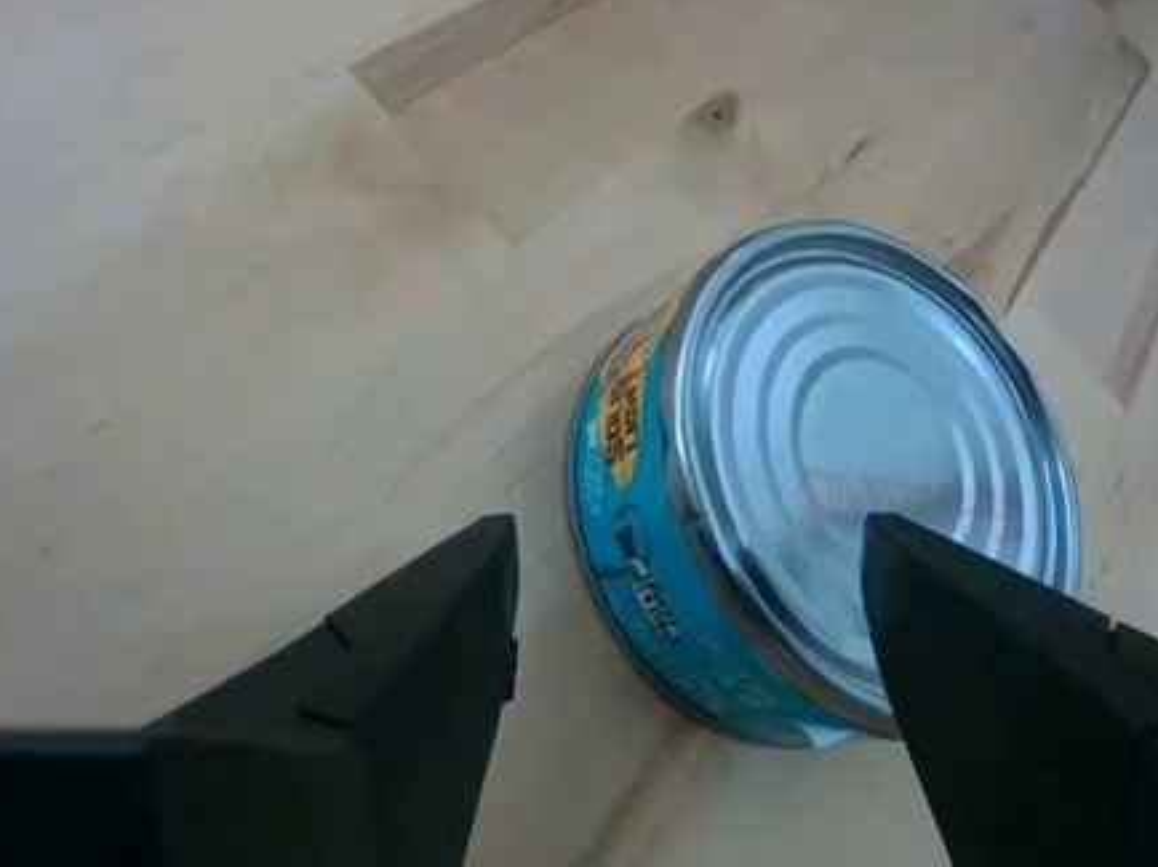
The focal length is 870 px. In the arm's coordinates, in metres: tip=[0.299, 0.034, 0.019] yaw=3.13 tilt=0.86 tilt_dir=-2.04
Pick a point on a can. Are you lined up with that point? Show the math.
Can: at (815, 398)
Where the gripper would land if lowered vertically: (680, 553)
Offset right in the image ~ 0.022 m
Offset up in the image ~ 0.024 m
Image right, in the arm's axes = (cos(yaw), sin(yaw)) = (cos(3.13), sin(3.13)) = (-1.000, 0.012)
Image up, in the arm's axes = (-sin(yaw), cos(yaw)) = (-0.012, -1.000)
Move = offset right * image right + offset up * image up = 0.022 * (-1.000, 0.012) + 0.024 * (-0.012, -1.000) = (-0.022, -0.024) m
Goal = tip + move = (0.299, 0.034) + (-0.022, -0.024) = (0.277, 0.010) m
Length of the move = sqrt((-0.022)**2 + (-0.024)**2) = 0.033 m
Lined up (within 0.02 m)? 0.033 >= 0.02, so no
